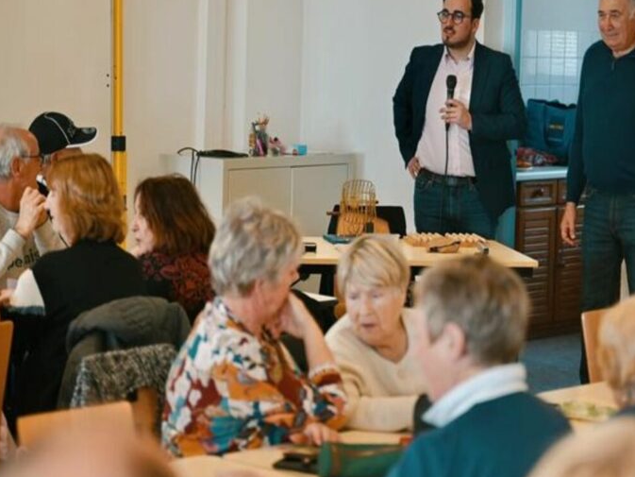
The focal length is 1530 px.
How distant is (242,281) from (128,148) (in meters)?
5.11

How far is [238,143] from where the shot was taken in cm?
920

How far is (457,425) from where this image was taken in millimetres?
2661

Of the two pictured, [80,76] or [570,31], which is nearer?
[80,76]

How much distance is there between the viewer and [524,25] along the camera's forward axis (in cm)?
985

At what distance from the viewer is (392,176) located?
907 centimetres

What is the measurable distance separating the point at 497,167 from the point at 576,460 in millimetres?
6392

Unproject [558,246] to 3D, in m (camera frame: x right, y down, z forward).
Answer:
(1.47, 0.05, 9.33)

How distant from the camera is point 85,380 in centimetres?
397

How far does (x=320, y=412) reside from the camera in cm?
391

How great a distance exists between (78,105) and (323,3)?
178 cm

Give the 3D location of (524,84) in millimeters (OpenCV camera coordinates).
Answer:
(1333, -992, 9854)

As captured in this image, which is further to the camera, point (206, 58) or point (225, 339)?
point (206, 58)

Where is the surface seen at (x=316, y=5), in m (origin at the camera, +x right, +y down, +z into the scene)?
(-0.01, -1.42, 9.37)

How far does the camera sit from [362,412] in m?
4.08

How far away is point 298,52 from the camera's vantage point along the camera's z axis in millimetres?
9436

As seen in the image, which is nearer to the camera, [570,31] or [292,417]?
[292,417]

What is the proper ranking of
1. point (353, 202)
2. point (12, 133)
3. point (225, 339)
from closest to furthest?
point (225, 339) → point (12, 133) → point (353, 202)

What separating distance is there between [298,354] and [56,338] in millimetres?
991

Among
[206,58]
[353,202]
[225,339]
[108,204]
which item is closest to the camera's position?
[225,339]

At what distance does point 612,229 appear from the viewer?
7.50 meters

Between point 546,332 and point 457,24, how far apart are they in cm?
239

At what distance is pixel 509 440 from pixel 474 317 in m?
0.28
